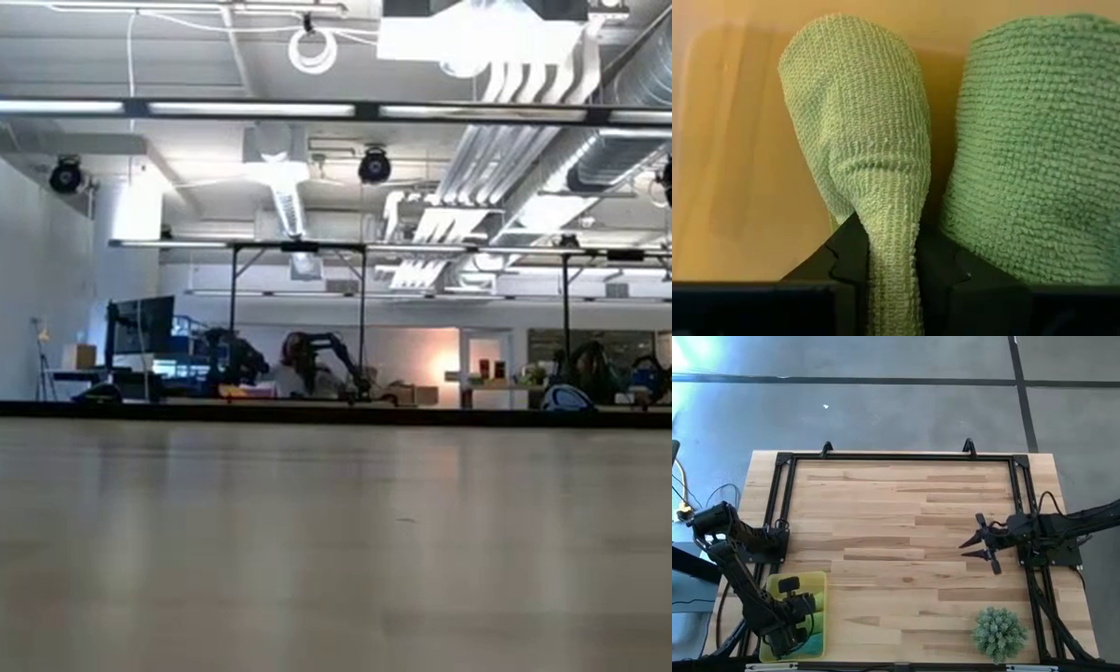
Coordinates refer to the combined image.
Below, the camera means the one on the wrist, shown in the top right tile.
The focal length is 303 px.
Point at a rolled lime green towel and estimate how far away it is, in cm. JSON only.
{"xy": [856, 111], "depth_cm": 9.0}
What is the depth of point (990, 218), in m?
0.08
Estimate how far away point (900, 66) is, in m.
0.10
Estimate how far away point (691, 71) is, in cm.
12.3
